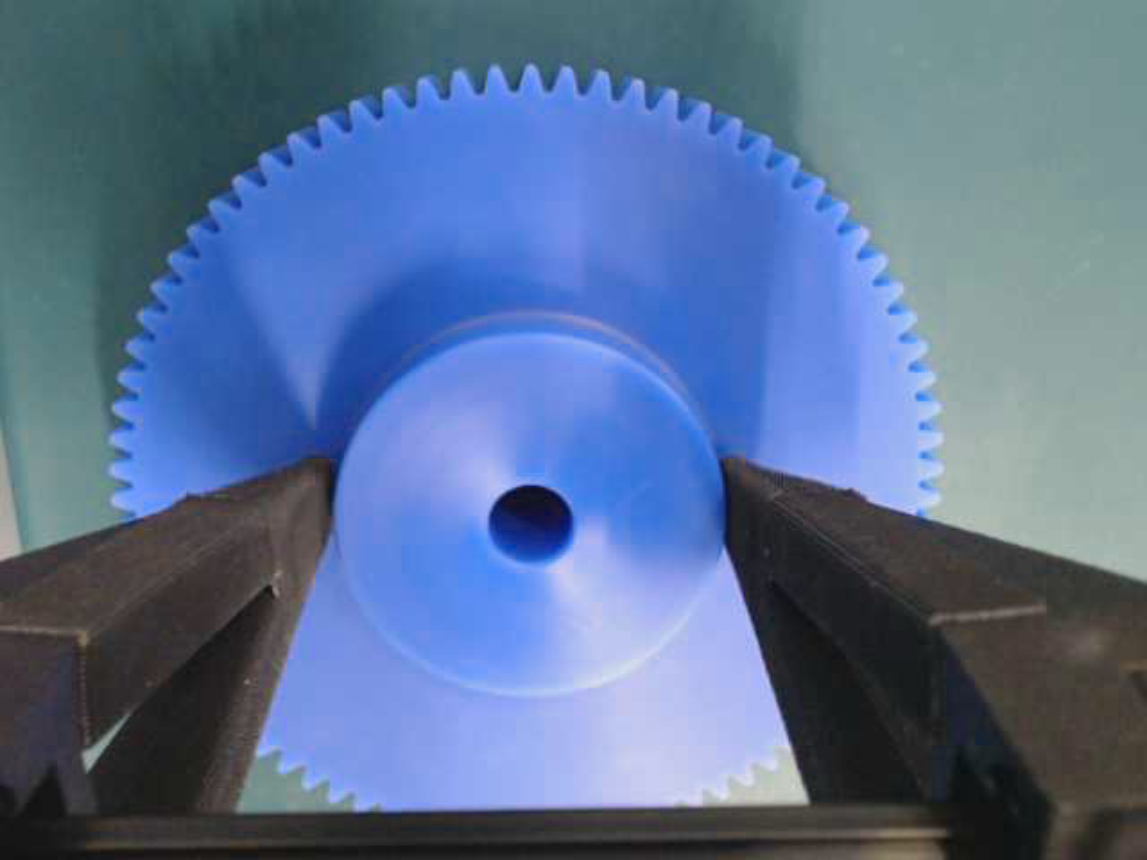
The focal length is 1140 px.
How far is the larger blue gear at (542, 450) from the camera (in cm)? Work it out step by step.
Real size ≈ 11.7 cm
Edge pixels: (339, 113), (735, 772)
Size in pixels = √((735 - 339)² + (772 - 113)²) = 769 px
Distance = focal length × real size / size in pixels = 1140 × 11.7 / 769 = 17.3 cm
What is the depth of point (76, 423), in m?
0.179
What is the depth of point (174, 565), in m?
0.113
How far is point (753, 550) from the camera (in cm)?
14.5
